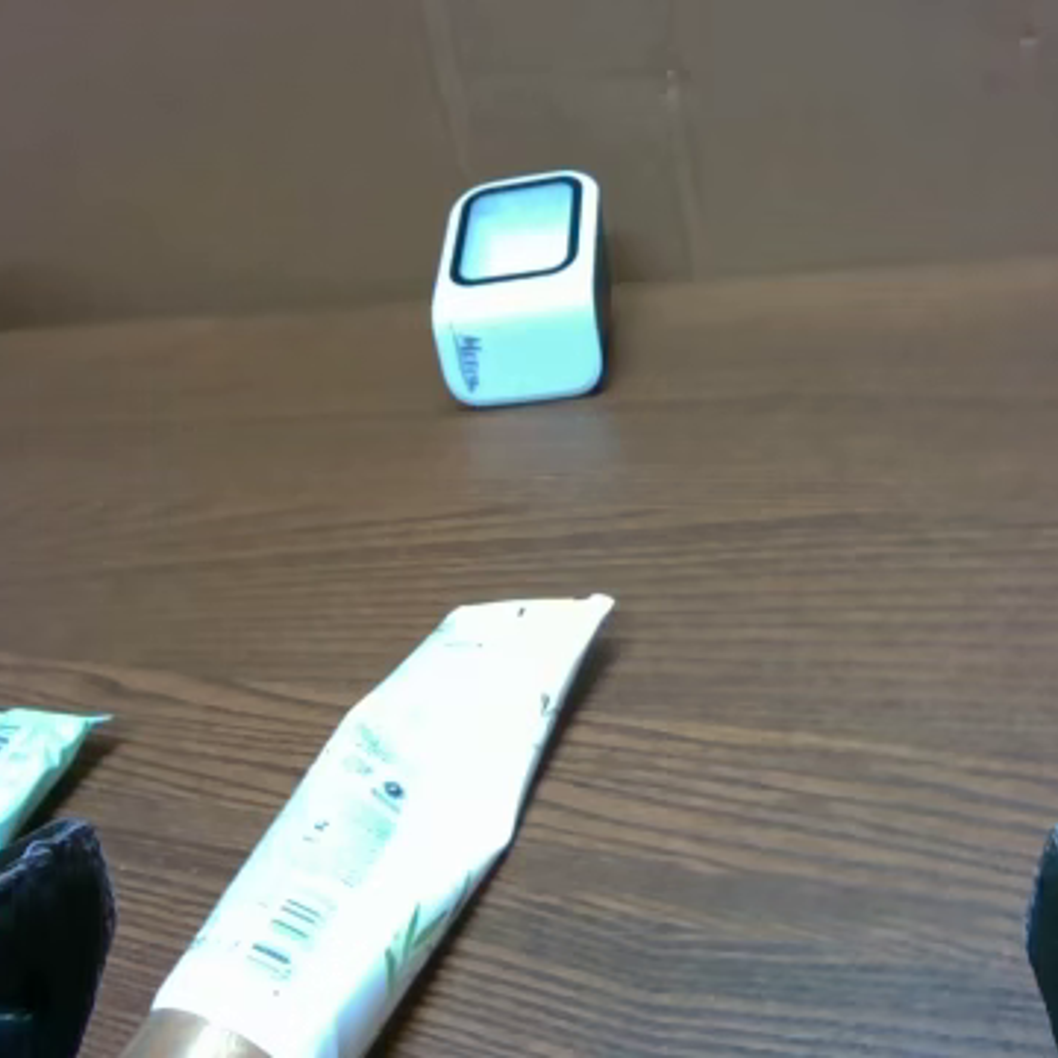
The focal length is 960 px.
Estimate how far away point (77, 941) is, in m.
0.09
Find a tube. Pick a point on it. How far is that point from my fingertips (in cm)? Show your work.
Where the fingertips would meet: pixel (562, 875), depth ~ 9.5 cm
Tube: pixel (386, 839), depth ~ 27.2 cm
Ahead = object depth - fingertip depth = 27.2 - 9.5 = 17.7 cm
Right of the fingertips ~ -5.1 cm
Down from the fingertips ~ 5.5 cm
Distance = sqrt(ahead**2 + right**2 + down**2) = sqrt(17.7**2 + (-5.1)**2 + 5.5**2) = 19.2 cm
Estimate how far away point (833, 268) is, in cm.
60.5
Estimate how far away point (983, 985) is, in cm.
23.6
